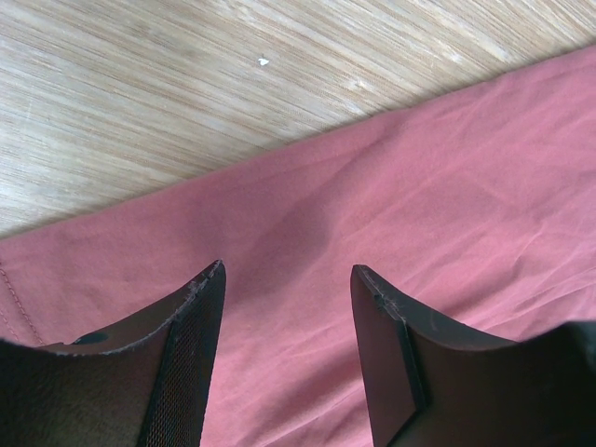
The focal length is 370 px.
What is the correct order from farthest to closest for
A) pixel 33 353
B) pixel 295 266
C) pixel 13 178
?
pixel 295 266 > pixel 13 178 > pixel 33 353

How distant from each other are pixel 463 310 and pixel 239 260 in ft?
0.488

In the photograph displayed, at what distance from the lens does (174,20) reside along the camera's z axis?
136 millimetres

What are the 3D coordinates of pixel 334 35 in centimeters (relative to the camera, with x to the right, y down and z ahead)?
(1.5, -8.1, 15.5)

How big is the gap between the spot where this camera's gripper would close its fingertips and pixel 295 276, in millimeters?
37

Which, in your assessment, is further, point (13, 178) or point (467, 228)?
point (467, 228)

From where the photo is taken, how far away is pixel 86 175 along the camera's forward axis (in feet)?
0.470

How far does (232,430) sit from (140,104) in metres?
0.177

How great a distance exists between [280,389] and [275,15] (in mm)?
187

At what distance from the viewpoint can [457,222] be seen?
206mm

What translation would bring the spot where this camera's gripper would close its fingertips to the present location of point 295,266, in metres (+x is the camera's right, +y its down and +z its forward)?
(0.002, 0.002, 0.035)

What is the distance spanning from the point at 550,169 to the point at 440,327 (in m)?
0.187

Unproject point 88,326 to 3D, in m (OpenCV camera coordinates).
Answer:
(-0.094, 0.045, 0.162)

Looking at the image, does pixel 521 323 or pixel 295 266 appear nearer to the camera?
pixel 295 266

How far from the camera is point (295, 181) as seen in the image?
0.556ft

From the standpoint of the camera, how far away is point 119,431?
0.062 m

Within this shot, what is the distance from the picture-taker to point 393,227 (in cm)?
19.4

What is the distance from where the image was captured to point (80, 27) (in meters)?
0.128

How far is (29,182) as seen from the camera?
138 mm

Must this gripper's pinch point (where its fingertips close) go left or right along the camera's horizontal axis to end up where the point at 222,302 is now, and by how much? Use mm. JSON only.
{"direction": "left", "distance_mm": 26}

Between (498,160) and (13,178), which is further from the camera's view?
(498,160)

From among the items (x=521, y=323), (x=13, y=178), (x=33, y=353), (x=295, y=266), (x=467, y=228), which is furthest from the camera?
(x=521, y=323)

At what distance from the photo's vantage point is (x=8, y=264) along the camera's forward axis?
0.474ft

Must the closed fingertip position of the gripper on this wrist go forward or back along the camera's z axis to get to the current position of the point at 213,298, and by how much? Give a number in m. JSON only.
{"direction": "back", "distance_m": 0.026}

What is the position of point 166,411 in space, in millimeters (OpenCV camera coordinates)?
(-28, 39, 77)

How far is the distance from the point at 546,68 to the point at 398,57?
0.294 feet

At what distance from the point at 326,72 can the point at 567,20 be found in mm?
135
